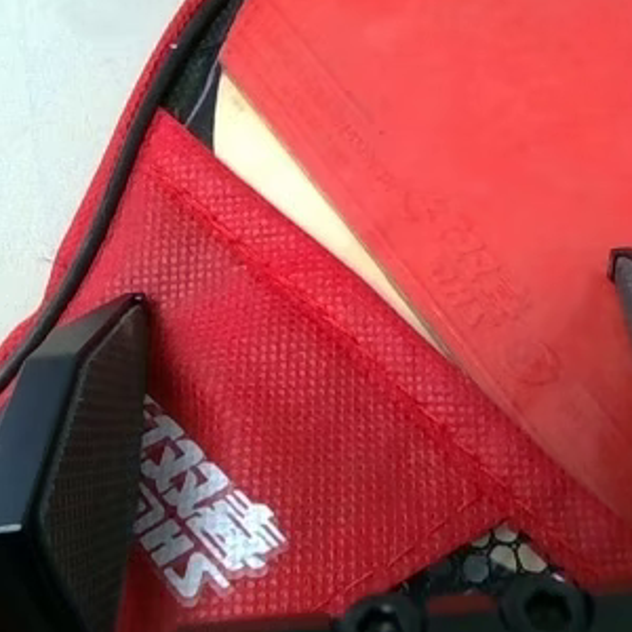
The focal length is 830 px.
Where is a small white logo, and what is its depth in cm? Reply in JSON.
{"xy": [199, 500], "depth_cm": 10.9}
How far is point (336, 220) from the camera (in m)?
0.126
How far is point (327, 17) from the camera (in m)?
0.135
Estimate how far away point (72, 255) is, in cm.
13.3
